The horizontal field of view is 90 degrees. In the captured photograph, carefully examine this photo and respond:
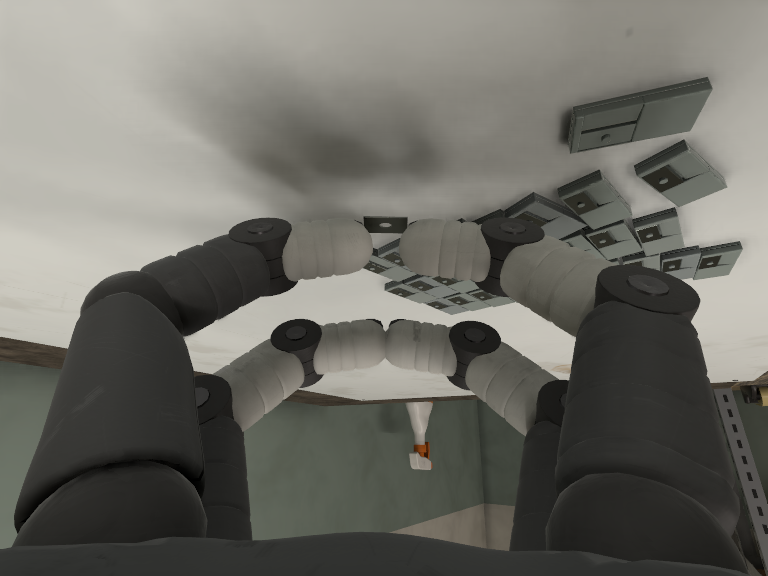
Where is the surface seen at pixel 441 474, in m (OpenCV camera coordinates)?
(0.203, 0.660, 1.363)

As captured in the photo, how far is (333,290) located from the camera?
0.22m

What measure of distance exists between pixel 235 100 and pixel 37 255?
0.16m

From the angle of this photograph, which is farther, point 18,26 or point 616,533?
point 18,26

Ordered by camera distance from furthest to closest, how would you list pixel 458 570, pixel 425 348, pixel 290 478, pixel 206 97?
pixel 290 478 > pixel 425 348 > pixel 206 97 > pixel 458 570

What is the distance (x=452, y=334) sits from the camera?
122 mm

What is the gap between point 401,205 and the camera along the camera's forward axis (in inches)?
5.60

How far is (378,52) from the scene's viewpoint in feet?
0.29

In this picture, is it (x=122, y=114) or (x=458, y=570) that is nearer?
(x=458, y=570)

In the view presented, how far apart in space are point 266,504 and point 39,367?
45.2 centimetres

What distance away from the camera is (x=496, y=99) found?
9.8 centimetres

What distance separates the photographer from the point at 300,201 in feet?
0.46

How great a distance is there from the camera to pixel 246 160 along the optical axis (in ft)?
0.40

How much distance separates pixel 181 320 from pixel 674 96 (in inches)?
4.91

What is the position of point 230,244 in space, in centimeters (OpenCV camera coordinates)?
(-3.7, -1.0, 9.3)

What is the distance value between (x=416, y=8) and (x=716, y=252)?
165 mm

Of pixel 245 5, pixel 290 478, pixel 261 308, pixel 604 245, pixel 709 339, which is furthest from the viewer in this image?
pixel 290 478

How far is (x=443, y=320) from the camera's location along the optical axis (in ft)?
0.89

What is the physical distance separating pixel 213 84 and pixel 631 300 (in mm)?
106

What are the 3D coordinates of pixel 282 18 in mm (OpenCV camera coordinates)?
(-21, -56, 81)

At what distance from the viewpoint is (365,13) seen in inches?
3.12

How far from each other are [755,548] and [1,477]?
1.84 m

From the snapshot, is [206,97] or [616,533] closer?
[616,533]
